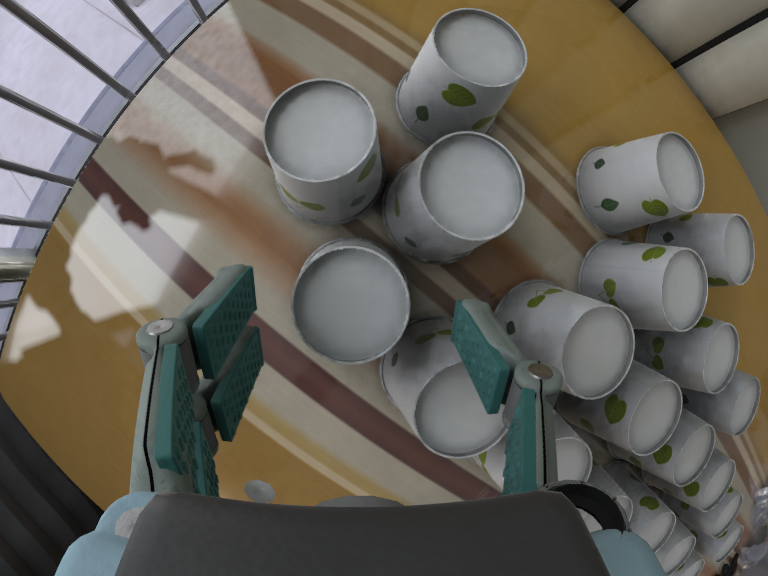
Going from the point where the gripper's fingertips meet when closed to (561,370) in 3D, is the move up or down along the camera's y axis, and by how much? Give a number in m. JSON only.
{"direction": "down", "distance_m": 0.024}

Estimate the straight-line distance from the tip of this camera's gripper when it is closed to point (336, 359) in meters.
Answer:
0.04

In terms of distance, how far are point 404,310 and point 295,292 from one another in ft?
0.16

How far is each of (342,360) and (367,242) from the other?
0.09m

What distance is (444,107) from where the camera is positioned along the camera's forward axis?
18.7cm

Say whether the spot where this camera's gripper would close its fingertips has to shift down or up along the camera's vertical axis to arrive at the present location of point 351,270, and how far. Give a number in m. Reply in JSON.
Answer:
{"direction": "up", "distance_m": 0.025}

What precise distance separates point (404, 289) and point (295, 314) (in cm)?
5.0

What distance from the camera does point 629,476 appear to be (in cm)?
24.0

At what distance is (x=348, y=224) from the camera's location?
0.23 m

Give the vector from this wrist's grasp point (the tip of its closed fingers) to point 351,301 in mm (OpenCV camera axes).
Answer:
(-4, -12, 32)

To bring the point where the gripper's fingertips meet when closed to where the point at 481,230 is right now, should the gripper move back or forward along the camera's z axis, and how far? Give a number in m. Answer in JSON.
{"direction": "forward", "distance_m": 0.035}

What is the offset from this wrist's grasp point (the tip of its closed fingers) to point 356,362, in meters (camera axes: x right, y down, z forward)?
(-0.002, 0.015, 0.029)

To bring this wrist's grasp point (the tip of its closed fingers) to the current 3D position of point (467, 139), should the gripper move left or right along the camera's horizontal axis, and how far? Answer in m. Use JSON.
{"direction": "right", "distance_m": 0.050}

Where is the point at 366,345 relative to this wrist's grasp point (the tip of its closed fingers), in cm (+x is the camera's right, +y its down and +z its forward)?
(0.2, 0.8, 3.4)

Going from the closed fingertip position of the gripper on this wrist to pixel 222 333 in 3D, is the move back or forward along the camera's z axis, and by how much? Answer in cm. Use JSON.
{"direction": "back", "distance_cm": 3.0}

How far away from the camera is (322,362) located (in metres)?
0.24

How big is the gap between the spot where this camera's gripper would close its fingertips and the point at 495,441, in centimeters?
9.6

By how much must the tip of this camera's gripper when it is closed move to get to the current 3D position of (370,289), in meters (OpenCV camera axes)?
(0.004, -0.017, 0.033)

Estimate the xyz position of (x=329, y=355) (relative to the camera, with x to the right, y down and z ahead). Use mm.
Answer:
(-25, 31, 164)

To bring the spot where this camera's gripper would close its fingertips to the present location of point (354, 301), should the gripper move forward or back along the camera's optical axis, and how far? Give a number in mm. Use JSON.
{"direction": "forward", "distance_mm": 32}
